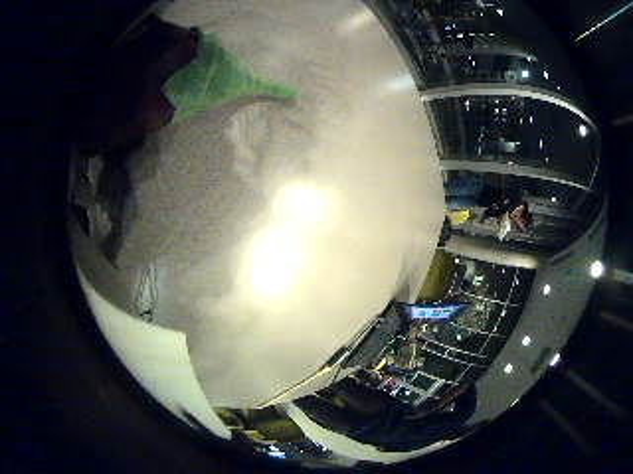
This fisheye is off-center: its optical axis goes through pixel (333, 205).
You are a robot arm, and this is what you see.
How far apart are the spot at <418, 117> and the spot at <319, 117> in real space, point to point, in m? My estimate is 0.339 m.
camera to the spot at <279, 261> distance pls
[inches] Maybe 5.4 in.
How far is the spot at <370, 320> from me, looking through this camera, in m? Depth: 0.318 m.
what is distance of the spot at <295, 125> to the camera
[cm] It's roughly 13.1 cm from the lens.
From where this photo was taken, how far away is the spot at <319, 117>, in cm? I'd estimate 14.7 cm.
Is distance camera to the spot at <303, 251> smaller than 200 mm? yes
